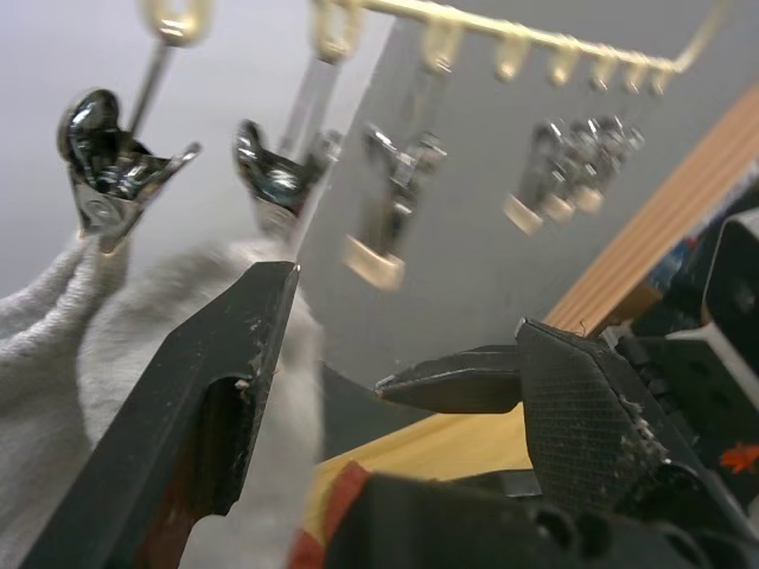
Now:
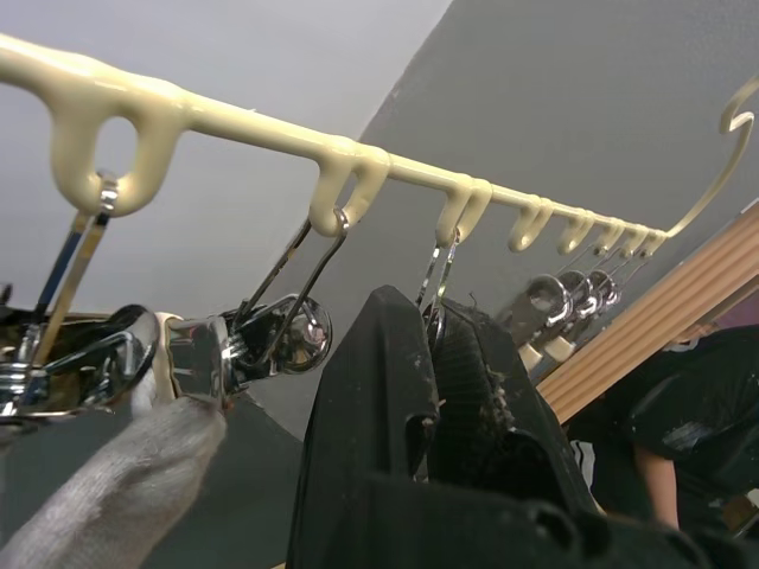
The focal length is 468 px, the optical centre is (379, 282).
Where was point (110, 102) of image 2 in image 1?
moved
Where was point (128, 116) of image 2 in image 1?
moved
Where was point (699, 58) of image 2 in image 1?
out of view
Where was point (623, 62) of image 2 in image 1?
out of view
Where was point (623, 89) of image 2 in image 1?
out of view
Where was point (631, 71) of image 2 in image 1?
out of view
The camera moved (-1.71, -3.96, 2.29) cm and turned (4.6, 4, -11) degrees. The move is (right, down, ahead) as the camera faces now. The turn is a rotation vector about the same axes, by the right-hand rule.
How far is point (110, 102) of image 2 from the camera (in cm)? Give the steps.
In image 1: it moved, so can't triangulate
Estimated depth ≈ 7.2 cm
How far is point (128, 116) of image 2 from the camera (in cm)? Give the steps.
In image 1: it moved, so can't triangulate
Estimated depth ≈ 7.6 cm
